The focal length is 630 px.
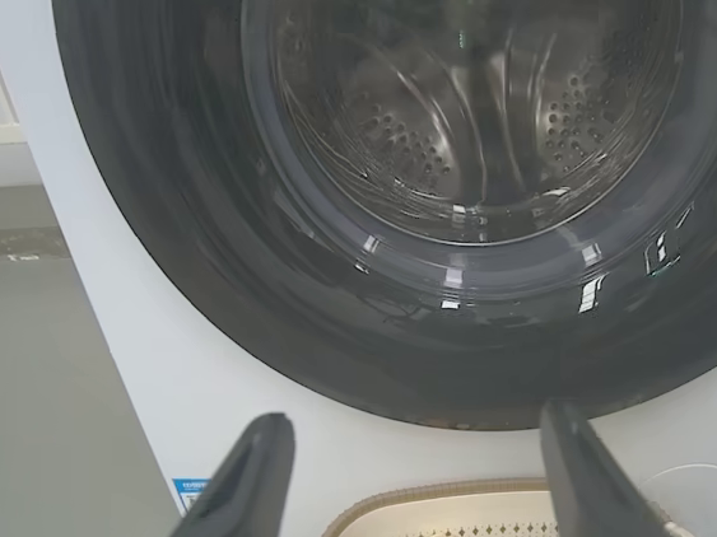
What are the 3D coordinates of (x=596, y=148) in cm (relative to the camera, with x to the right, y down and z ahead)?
(16.6, -8.4, 43.2)

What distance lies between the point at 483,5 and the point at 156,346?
0.341 meters

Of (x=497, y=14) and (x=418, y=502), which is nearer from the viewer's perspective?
(x=497, y=14)

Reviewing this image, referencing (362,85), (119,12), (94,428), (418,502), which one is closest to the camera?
(119,12)

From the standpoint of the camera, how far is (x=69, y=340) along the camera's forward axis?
1.086 meters

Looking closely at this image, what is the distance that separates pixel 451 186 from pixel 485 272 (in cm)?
7.0

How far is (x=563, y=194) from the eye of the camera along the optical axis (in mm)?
450

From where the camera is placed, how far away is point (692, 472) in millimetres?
519

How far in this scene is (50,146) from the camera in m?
0.429

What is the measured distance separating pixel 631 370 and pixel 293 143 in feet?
0.911

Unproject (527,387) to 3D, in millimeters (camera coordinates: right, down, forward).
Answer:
(122, 87, 440)

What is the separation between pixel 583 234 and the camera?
446 millimetres

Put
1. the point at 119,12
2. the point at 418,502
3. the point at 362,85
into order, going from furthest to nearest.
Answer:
the point at 418,502 > the point at 362,85 > the point at 119,12

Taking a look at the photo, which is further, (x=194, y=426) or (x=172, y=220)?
(x=194, y=426)

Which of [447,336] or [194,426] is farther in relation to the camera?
[194,426]

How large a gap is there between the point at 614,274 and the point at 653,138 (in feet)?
0.313

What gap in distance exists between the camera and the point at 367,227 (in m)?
0.462

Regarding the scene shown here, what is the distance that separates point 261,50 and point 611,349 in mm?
298

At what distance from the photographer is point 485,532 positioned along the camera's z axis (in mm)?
536

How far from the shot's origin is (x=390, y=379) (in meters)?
0.455

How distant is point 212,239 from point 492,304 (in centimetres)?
19.9

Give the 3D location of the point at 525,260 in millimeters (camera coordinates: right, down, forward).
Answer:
(125, -6, 463)

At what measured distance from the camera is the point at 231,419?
1.753ft
